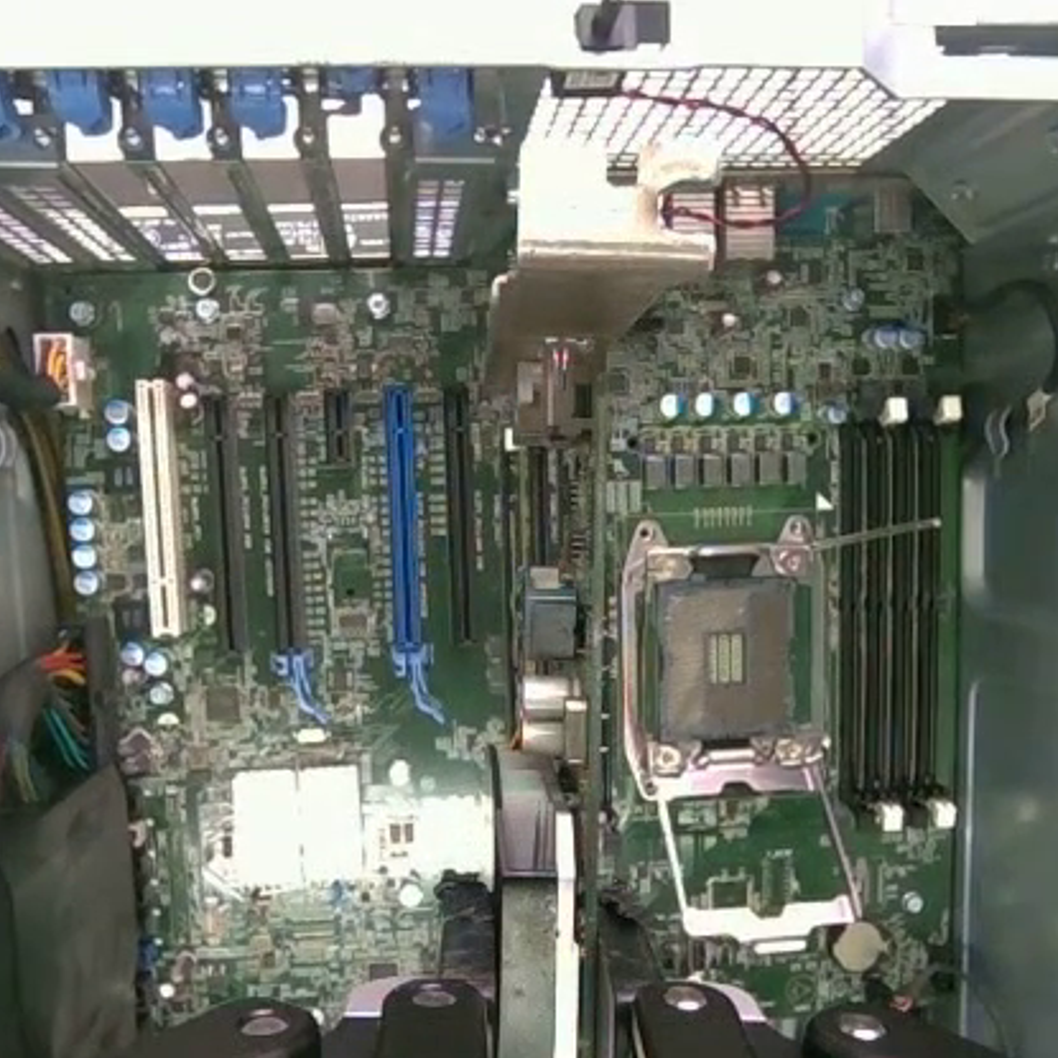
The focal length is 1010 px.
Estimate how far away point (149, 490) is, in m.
0.333
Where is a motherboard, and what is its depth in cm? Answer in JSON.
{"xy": [360, 585], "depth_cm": 35.4}
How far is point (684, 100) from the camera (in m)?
0.240
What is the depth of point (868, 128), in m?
0.285
